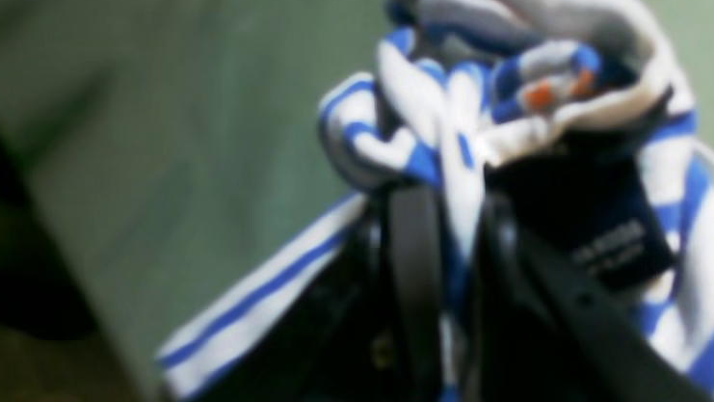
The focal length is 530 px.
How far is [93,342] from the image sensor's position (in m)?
1.111

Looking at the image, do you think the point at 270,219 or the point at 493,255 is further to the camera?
the point at 270,219

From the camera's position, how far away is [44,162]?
0.277 metres

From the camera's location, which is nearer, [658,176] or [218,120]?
[658,176]

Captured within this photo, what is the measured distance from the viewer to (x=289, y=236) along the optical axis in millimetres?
231

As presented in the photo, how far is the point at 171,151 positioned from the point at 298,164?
2.33 inches

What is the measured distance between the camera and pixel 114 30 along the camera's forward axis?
0.285 m

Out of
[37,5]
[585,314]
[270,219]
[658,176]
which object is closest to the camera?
[585,314]

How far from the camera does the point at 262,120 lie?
251 mm

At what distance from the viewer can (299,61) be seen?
254 mm

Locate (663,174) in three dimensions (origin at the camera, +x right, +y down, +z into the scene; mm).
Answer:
(69, -7, 110)

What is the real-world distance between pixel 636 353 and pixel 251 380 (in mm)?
50

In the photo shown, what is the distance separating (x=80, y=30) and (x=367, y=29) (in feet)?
0.463

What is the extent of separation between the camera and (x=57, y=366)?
1.110m

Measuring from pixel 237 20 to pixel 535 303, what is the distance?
227 millimetres

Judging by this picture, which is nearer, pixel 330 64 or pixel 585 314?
pixel 585 314

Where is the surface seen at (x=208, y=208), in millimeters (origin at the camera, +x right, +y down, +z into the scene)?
(-62, 4, 246)

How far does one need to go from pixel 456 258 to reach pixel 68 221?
0.218 m

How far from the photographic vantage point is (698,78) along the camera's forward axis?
206mm

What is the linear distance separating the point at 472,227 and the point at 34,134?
0.251 m

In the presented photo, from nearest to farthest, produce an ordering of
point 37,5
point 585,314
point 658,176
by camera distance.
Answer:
1. point 585,314
2. point 658,176
3. point 37,5

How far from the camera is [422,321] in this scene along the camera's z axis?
94mm

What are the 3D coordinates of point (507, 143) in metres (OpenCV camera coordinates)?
(0.033, -0.013, 0.113)
